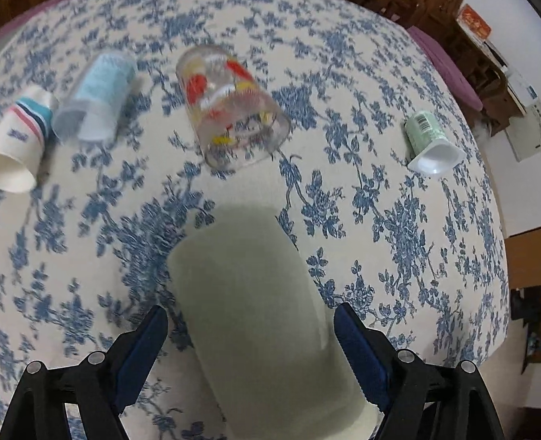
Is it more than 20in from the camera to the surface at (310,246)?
Nope.
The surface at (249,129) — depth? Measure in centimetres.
Around 19.9cm.
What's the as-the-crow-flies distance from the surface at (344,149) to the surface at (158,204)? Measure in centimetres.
Around 17.9cm.
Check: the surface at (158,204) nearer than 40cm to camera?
Yep.
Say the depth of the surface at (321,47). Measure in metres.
Around 0.284m.
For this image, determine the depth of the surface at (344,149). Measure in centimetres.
Around 23.1cm.
